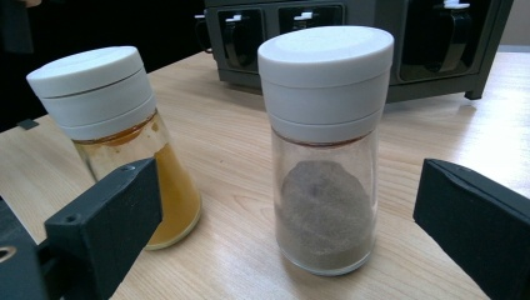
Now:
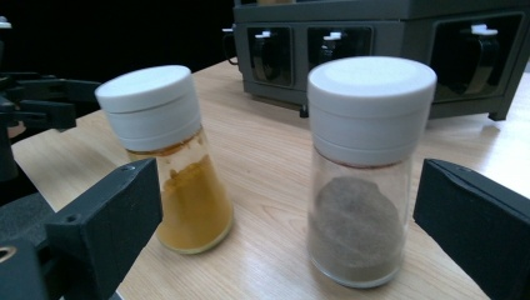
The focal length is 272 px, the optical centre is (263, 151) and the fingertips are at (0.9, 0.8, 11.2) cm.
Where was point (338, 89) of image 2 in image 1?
[285, 57]
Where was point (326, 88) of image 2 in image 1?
[273, 57]
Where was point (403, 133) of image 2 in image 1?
[361, 103]
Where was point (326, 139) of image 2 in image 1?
[280, 116]
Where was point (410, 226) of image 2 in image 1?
[381, 208]
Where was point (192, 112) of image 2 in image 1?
[142, 95]
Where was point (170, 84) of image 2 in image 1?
[111, 63]
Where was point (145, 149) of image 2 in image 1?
[89, 137]
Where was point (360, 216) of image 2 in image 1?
[327, 200]
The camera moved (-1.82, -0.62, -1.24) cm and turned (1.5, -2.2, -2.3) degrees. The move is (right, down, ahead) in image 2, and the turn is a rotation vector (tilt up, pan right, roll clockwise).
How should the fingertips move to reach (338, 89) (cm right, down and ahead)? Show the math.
Same point in image 1: (285, 57)
Lens distortion: small
Without the rotation = (285, 57) rotated by (-1.5, 2.2, 2.3) degrees = (299, 66)
Shift in x = 299 − 338 = -39 px
Pixels from centre = 299 − 263 = 36 px
Depth = (focal length × move right − pixels from centre × move ahead) / shift = (272 × (-1.82) − 36 × (-1.24)) / (-39) = (-495.04 − (-44.64)) / (-39) = -450.4 / (-39) = 11.5 cm
Right of the camera = (x − centre x) × depth / focal length = (338 − 263) × 11.5 / 272 = 3.2 cm
Down from the camera = (y − centre y) × depth / focal length = (89 − 151) × 11.5 / 272 = -2.6 cm
Offset = (right, down, depth) − fingertips = (3.2, -2.6, 11.5) − (0.9, 0.8, 11.2) = (2.3, -3.4, 0.3) cm
Would closing now pinch that exact spot? no
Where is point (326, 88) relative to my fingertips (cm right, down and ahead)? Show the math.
Same point in image 1: (273, 57)
Lens distortion: small
Without the rotation = (273, 57) rotated by (-1.5, 2.2, 2.3) degrees = (287, 65)
Shift in x = 287 − 326 = -39 px
Pixels from centre = 287 − 263 = 24 px
Depth = (focal length × move right − pixels from centre × move ahead) / shift = (272 × (-1.82) − 24 × (-1.24)) / (-39) = (-495.04 − (-29.76)) / (-39) = -465.28 / (-39) = 11.9 cm
Right of the camera = (x − centre x) × depth / focal length = (326 − 263) × 11.9 / 272 = 2.8 cm
Down from the camera = (y − centre y) × depth / focal length = (88 − 151) × 11.9 / 272 = -2.8 cm
Offset = (right, down, depth) − fingertips = (2.8, -2.8, 11.9) − (0.9, 0.8, 11.2) = (1.9, -3.6, 0.7) cm
Would closing now pinch that exact spot? no
